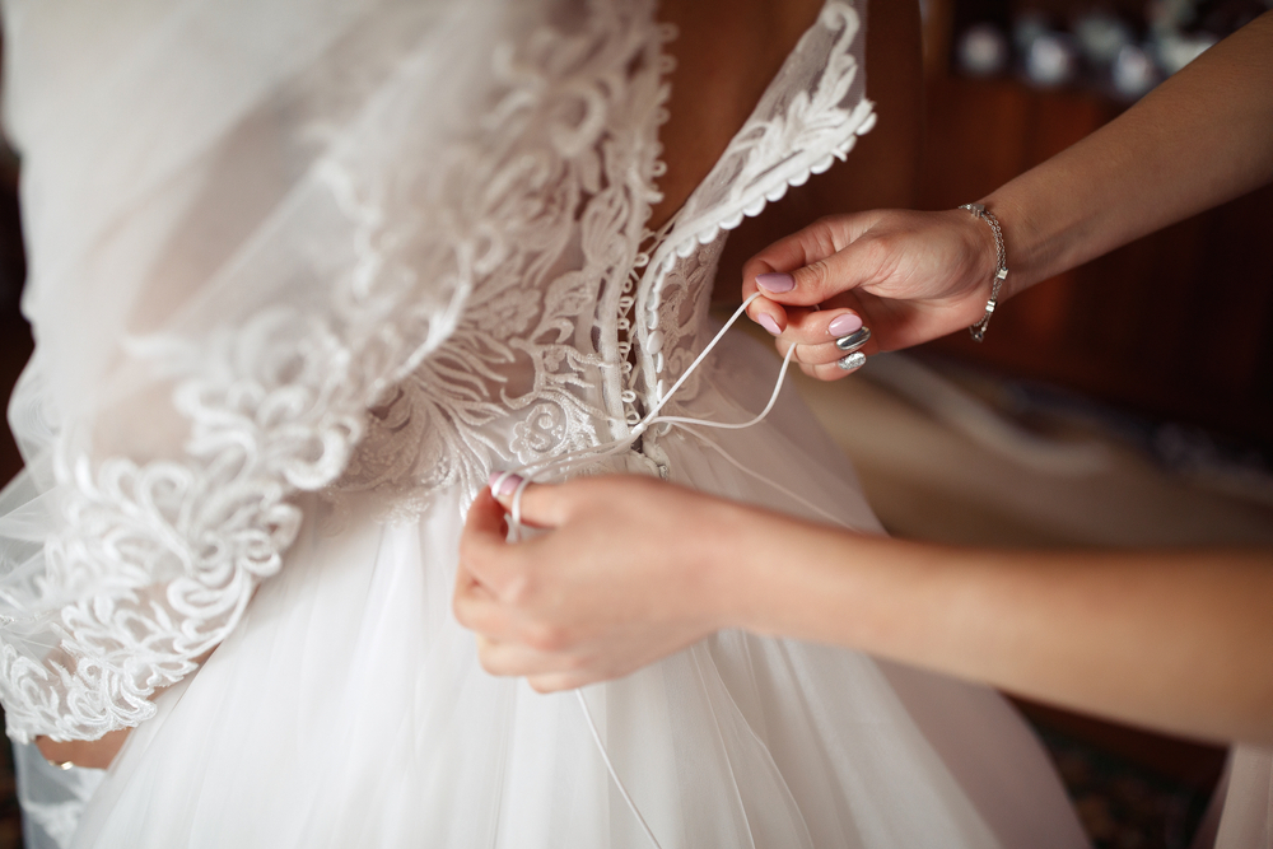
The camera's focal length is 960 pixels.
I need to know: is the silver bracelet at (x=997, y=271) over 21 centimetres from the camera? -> yes
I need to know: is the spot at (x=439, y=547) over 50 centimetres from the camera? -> no
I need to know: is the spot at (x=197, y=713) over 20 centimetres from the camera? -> yes
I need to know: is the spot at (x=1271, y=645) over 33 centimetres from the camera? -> no
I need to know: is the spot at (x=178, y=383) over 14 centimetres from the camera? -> yes
